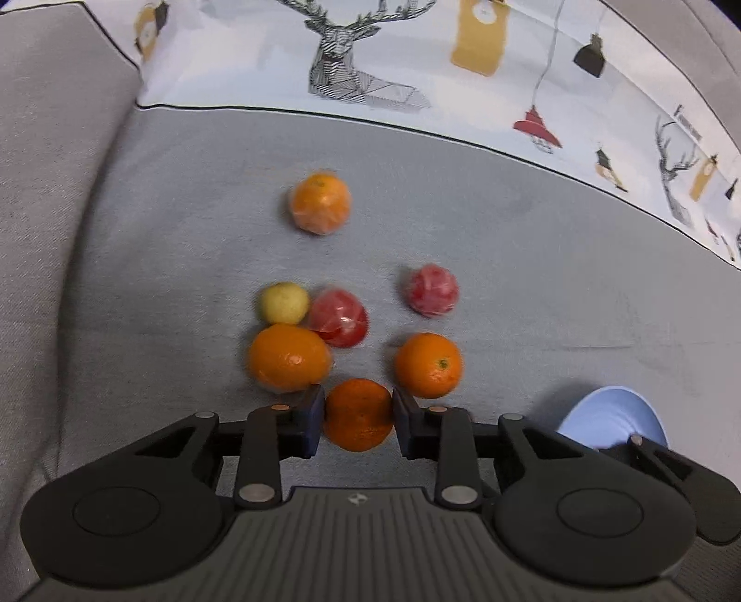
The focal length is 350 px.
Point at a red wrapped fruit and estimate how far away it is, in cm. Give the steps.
Pixel: (339, 317)
Edges: (313, 296), (363, 338)
Apparent size = √((363 - 313)² + (338 - 296)²) = 65 px
True size ≈ 3.6 cm
Distance = focal length · true size / apparent size = 350 · 3.6 / 65 = 19.4 cm
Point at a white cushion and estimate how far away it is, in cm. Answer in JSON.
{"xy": [417, 60], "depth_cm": 30.4}
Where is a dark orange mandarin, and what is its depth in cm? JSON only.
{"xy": [359, 413], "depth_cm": 13.7}
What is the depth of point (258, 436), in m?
0.084
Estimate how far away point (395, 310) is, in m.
0.218
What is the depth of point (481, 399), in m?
0.208
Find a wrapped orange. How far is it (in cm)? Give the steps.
Pixel: (321, 203)
Edges: (294, 222), (347, 186)
Apparent size = √((347 - 294)² + (222 - 186)²) = 64 px
True size ≈ 3.9 cm
Distance = focal length · true size / apparent size = 350 · 3.9 / 64 = 21.3 cm
